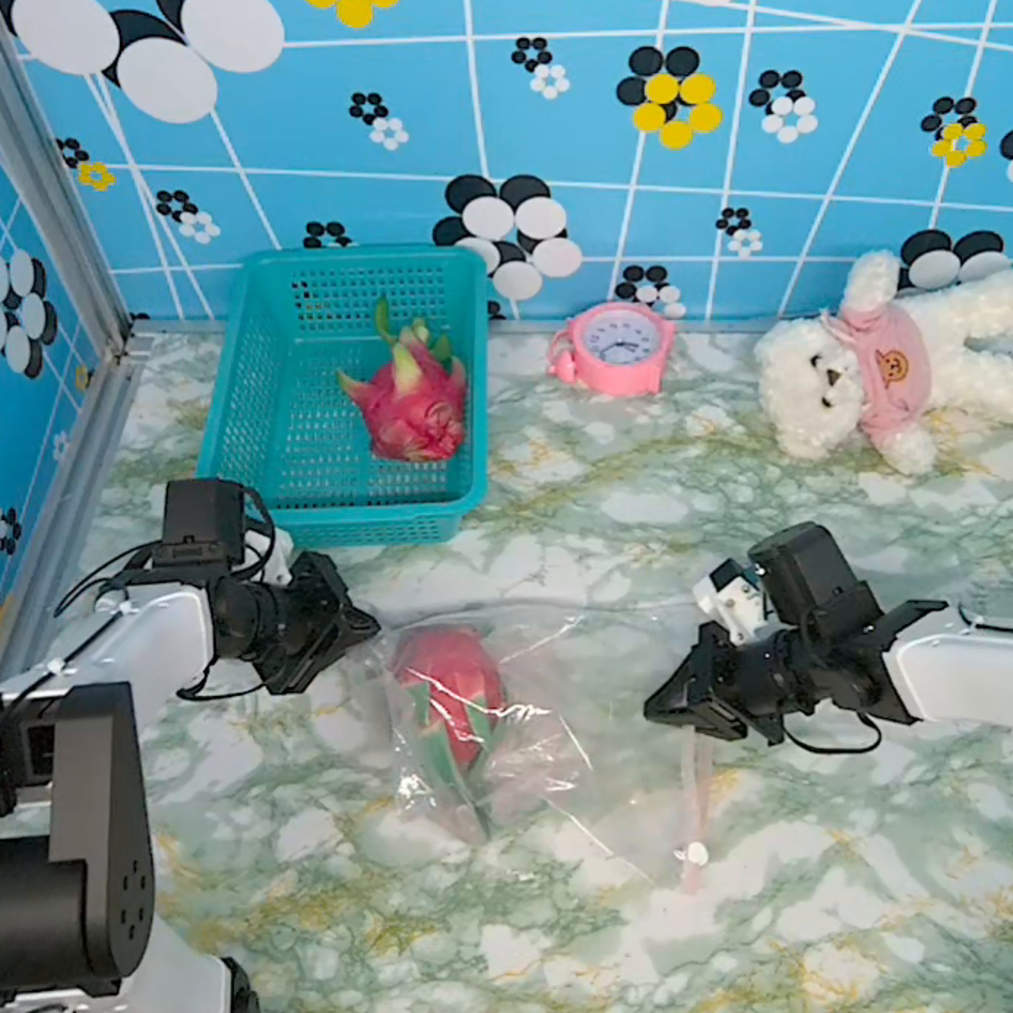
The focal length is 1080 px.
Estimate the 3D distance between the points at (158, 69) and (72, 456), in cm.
43.7
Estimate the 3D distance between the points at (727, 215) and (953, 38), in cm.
28.1
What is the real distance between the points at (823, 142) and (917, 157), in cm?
9.4
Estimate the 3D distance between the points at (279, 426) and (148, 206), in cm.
27.2
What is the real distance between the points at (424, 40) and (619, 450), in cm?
44.5
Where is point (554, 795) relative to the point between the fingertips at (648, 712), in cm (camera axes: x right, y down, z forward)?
-7.8, 5.1, -5.4
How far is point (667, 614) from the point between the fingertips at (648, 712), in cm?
11.0
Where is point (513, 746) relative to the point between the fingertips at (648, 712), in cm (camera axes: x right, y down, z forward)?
-11.3, 2.9, 0.4
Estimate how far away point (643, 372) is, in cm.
115.5
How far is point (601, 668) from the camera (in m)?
0.96
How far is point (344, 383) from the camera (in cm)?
107.5
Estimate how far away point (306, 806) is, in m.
0.89
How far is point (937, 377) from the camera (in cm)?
108.7
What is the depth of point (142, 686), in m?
0.57
